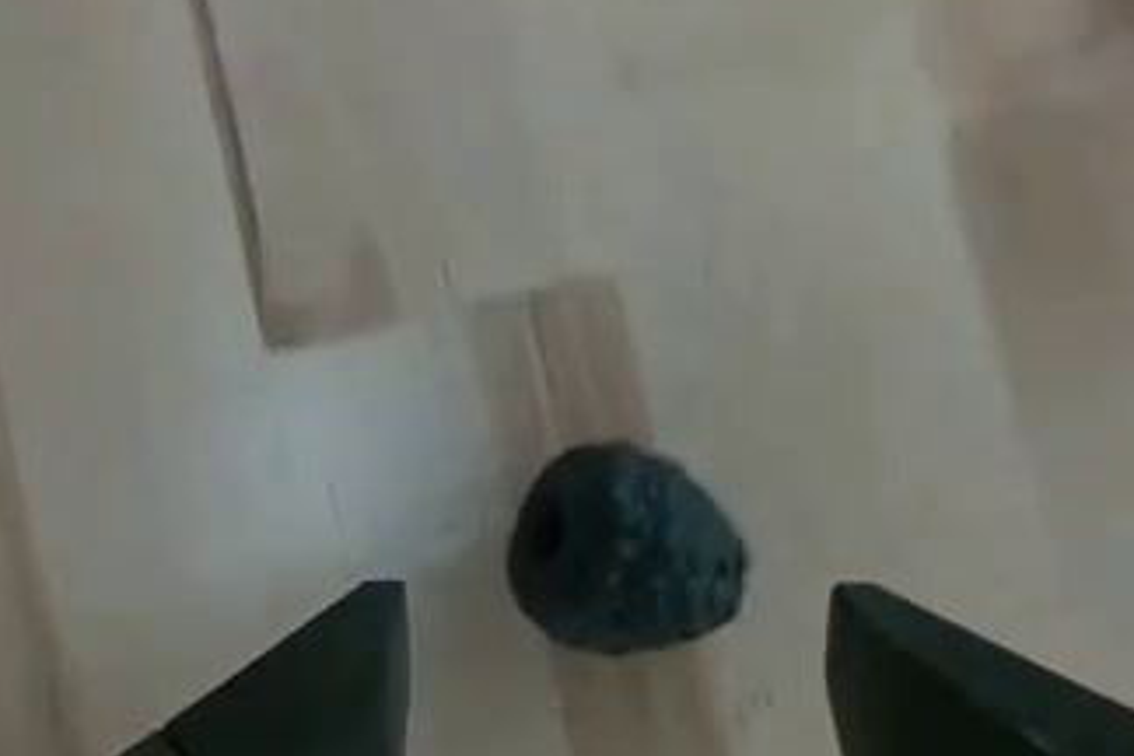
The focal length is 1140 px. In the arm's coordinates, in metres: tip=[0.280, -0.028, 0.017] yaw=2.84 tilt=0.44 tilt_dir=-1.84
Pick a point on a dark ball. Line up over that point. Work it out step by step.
Dark ball: pixel (628, 544)
Going straight down, the gripper lands at: (642, 621)
Gap right in the image ≈ -0.003 m
Gap up in the image ≈ 0.009 m
Image right, in the arm's axes = (cos(yaw), sin(yaw)) = (cos(2.84), sin(2.84)) = (-0.955, 0.297)
Image up, in the arm's axes = (-sin(yaw), cos(yaw)) = (-0.297, -0.955)
Move = gap right · image right + gap up · image up = -0.003 · (-0.955, 0.297) + 0.009 · (-0.297, -0.955) = (0.000, -0.009) m
New position = tip + move = (0.280, -0.028) + (0.000, -0.009) = (0.280, -0.037) m
Distance to move = √(0.000² + (-0.009)²) = 0.009 m
Already lined up (within 0.02 m)? 0.009 < 0.02, so yes
